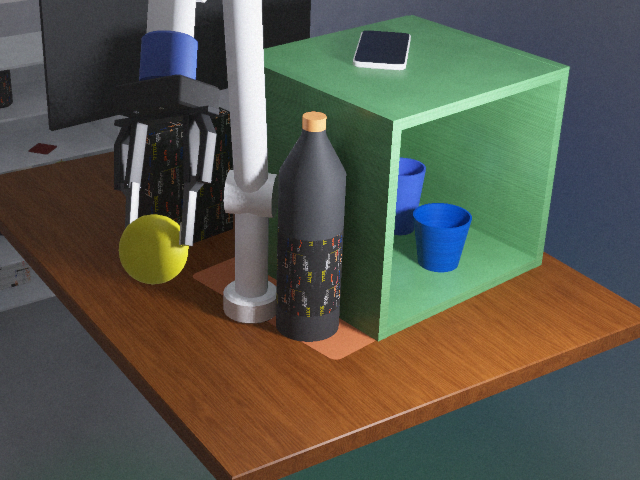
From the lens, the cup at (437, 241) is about 1.7 metres away.
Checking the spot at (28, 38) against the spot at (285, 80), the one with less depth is the spot at (285, 80).
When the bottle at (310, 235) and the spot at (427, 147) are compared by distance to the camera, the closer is the bottle at (310, 235).
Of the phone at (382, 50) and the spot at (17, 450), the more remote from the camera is the spot at (17, 450).
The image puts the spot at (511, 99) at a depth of 1.7 metres.
